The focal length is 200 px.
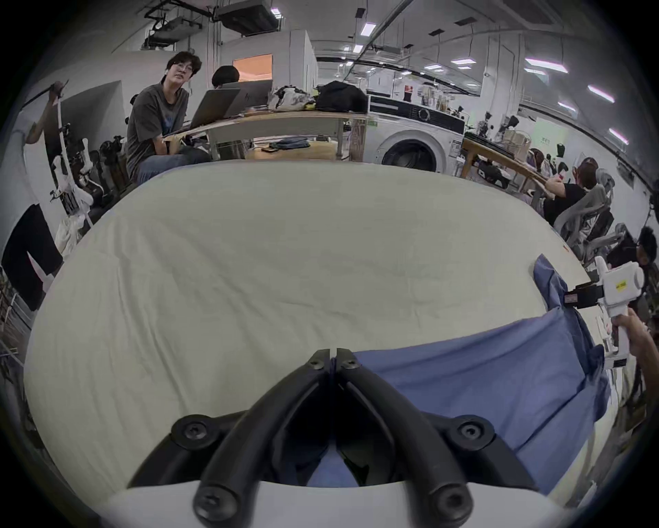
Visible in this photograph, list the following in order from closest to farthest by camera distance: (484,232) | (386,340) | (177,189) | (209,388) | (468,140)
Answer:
(209,388)
(386,340)
(484,232)
(177,189)
(468,140)

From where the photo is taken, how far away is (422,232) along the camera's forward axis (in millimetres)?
354

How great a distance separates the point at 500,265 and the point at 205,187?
30.65 inches

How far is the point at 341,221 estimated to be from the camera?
0.36 m

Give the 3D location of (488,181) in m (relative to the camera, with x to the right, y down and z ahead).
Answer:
(3.066, -1.602, 2.722)

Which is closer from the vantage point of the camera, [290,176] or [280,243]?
[280,243]

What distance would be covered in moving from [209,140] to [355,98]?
83.5cm

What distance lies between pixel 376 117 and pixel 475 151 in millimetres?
657

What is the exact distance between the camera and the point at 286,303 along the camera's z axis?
225mm

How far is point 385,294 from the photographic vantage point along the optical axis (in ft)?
0.80

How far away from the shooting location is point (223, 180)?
1.683ft

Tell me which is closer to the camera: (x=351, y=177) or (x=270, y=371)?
(x=270, y=371)

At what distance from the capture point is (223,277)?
0.24m

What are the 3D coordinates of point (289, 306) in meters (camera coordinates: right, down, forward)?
(-0.047, 0.049, 0.223)

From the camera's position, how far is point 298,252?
11.45 inches

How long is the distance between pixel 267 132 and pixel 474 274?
1073mm

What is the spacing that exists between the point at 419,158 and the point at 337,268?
1.05 m

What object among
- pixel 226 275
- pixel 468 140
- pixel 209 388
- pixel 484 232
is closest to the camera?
pixel 209 388

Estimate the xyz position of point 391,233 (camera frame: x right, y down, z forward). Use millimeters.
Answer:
(113, -57, 345)

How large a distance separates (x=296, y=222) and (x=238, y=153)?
1.24 meters

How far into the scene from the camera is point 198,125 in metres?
0.64

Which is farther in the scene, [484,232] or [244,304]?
[484,232]

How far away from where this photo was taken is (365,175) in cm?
57.2
